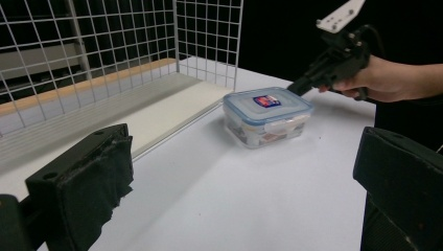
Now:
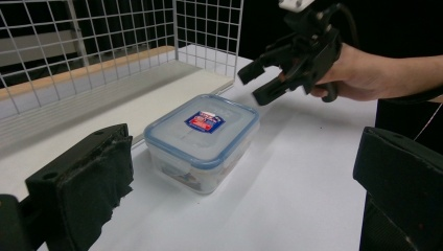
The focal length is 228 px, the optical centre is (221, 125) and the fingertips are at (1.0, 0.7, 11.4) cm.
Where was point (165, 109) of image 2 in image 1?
[166, 121]
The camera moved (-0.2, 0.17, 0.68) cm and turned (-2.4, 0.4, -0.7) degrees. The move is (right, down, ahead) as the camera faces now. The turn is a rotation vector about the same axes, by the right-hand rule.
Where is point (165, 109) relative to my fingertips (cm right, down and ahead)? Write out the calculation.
Same point in image 1: (166, 121)
Lens distortion: small
Corrected for the turn = (166, 121) rotated by (2.4, -0.4, 0.7) degrees = (164, 111)
Parallax in y = 111 - 109 = 2 px, too small to triangulate
Depth by eye ≈ 34.3 cm
Right of the camera = (x - centre x) · depth / focal length = (165 - 221) · 34.3 / 228 = -8.4 cm
Down from the camera = (y - centre y) · depth / focal length = (109 - 125) · 34.3 / 228 = -2.4 cm
From the fingertips = (right, down, depth) - fingertips = (-8.4, -2.4, 34.3) - (1.0, 0.7, 11.4) = (-9.4, -3.1, 22.9) cm
Between the fingers? no
